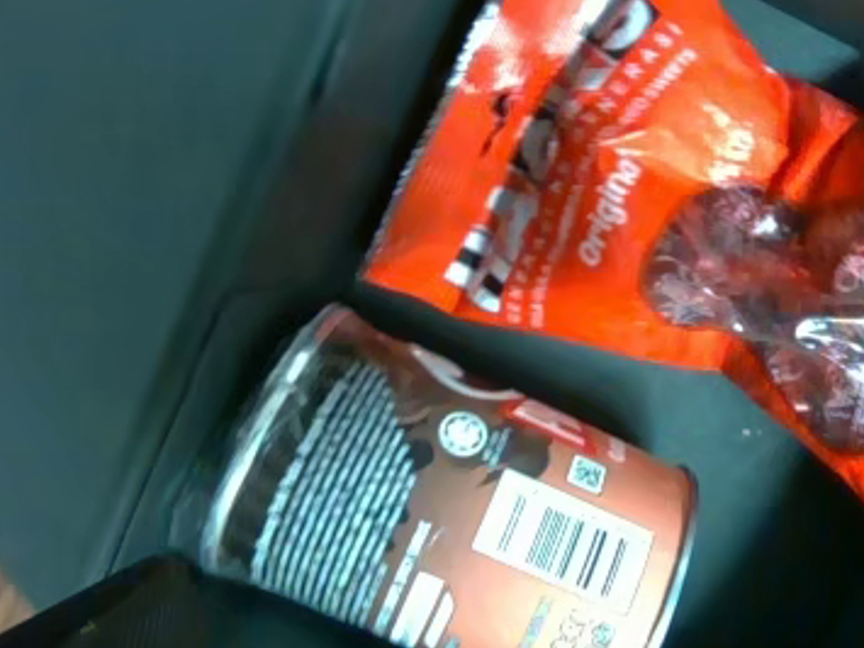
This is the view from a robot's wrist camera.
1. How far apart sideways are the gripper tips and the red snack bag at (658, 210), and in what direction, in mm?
26 millimetres to the right
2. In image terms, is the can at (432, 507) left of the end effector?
yes
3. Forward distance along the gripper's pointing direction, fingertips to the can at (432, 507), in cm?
6.5 centimetres
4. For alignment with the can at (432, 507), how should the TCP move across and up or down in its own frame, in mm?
25 millimetres to the left, 40 millimetres down
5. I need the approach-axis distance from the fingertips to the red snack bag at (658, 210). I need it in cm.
10.8 centimetres
